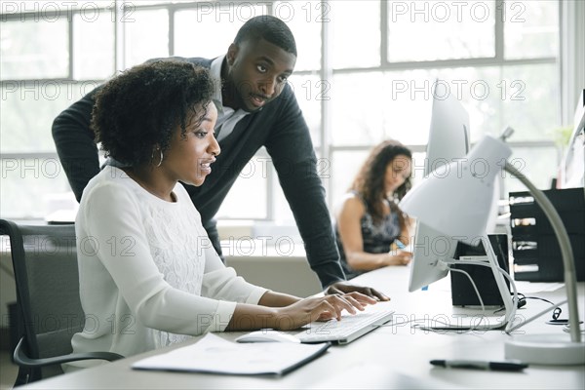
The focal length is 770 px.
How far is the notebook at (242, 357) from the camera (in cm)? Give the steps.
Endpoints: (132, 368), (330, 343)
Actual size ≈ 27.5 cm
Size in the image = √((330 - 132)² + (368 - 343)²) = 200 px
Depth = focal length · actual size / size in the image = 770 · 27.5 / 200 = 105.9 cm
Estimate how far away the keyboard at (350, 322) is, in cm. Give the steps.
Endpoints: (299, 340), (393, 311)
Actual size ≈ 17.5 cm
Size in the image = √((393 - 299)² + (340 - 311)²) = 98 px
Depth = focal length · actual size / size in the image = 770 · 17.5 / 98 = 137.5 cm
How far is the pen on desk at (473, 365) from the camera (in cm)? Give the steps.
Endpoints: (430, 363), (527, 367)
Actual size ≈ 12.9 cm
Size in the image = √((527 - 430)² + (367 - 363)²) = 97 px
Depth = focal length · actual size / size in the image = 770 · 12.9 / 97 = 102.4 cm
